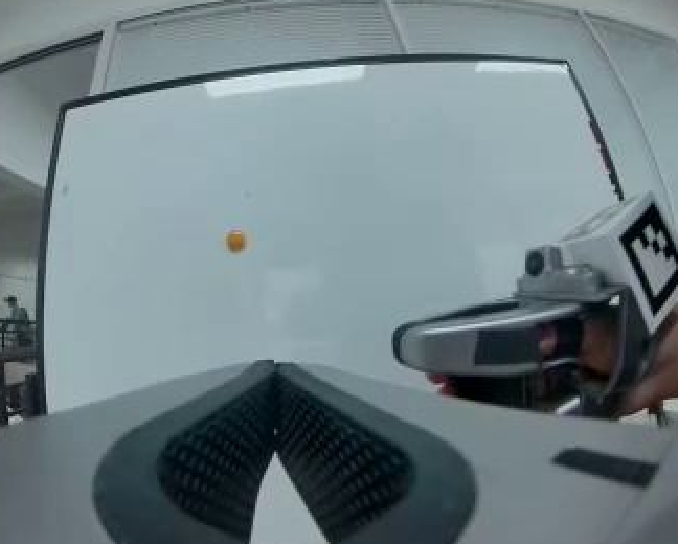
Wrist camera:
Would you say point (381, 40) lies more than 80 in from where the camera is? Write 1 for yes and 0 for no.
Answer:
0
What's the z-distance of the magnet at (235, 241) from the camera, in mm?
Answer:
around 490 mm
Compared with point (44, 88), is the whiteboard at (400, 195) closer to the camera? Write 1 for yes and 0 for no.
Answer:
1
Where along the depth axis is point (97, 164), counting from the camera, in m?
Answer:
around 0.465 m
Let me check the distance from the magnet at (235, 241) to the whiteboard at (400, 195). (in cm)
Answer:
around 28.8 cm
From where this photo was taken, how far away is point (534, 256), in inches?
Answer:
around 9.2 in
